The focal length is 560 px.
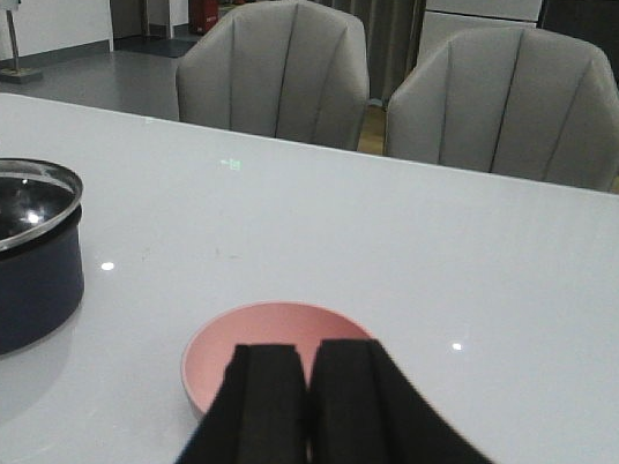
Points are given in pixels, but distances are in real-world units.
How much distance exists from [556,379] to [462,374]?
0.076 m

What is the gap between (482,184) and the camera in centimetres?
83.5

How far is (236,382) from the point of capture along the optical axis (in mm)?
101

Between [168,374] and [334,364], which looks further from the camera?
[168,374]

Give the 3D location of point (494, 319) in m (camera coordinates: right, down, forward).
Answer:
(0.173, 0.082, 0.534)

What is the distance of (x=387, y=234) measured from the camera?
0.674m

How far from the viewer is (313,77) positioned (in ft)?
4.425

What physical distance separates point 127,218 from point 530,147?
35.81 inches

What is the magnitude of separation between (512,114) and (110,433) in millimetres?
1110

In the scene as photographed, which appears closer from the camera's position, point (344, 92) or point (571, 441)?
point (571, 441)

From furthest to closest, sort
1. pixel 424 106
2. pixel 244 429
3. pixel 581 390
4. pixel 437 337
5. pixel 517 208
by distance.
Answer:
1. pixel 424 106
2. pixel 517 208
3. pixel 437 337
4. pixel 581 390
5. pixel 244 429

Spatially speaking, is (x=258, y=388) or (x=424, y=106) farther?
(x=424, y=106)

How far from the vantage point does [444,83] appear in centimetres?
124.0

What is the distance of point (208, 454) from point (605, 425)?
43.1 cm

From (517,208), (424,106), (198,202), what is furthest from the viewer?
(424,106)

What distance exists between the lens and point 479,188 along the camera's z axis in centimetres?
82.1

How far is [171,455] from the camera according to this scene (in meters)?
0.372

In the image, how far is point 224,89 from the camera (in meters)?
1.385

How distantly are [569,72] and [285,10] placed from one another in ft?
2.149

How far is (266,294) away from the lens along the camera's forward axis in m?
0.544

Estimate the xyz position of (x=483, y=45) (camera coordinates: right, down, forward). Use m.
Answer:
(0.376, -0.404, 1.238)

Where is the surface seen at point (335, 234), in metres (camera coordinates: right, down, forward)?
(0.031, 0.003, 0.666)

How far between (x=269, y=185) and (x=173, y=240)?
0.198m
